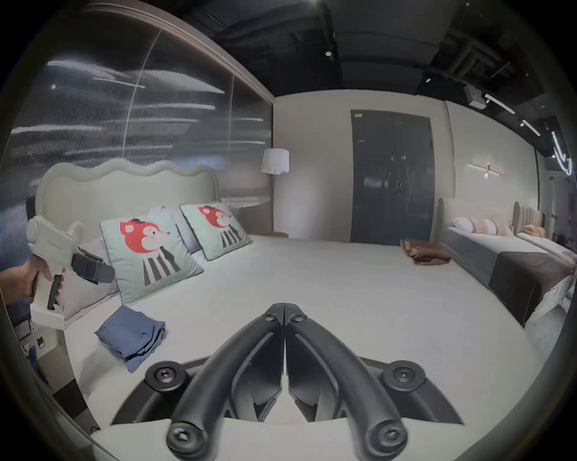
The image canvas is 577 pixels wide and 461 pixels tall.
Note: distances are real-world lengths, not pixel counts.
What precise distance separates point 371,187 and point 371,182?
2.69 inches

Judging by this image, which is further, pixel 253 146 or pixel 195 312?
pixel 253 146

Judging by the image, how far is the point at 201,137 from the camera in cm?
134.4

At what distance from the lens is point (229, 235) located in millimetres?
1070

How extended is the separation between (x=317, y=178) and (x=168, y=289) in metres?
2.62

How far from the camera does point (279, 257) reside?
0.96 metres

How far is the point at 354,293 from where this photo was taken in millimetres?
587

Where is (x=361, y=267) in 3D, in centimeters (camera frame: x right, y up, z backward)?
(37.1, -18.5, -80.3)

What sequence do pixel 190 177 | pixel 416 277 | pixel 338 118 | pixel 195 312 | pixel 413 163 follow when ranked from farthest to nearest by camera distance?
1. pixel 338 118
2. pixel 413 163
3. pixel 190 177
4. pixel 416 277
5. pixel 195 312

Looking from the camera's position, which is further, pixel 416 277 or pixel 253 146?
pixel 253 146

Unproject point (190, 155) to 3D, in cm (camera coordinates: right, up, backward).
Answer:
(-87.2, 66.9, -125.9)

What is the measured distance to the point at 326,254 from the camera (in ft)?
3.30

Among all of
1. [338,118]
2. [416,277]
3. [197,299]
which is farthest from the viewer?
[338,118]

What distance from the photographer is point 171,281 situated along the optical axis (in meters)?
0.59

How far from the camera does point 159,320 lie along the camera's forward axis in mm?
389

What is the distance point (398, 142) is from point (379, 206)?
113.4 centimetres

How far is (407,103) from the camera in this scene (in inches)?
74.33

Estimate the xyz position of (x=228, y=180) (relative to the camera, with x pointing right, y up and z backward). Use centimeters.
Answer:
(-69.3, 59.2, -185.4)

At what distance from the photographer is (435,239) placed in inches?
86.44

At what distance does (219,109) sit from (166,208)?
4.268ft

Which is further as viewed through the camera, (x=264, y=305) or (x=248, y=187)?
(x=248, y=187)

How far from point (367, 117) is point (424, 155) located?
1152 mm

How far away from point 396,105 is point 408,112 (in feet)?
0.77
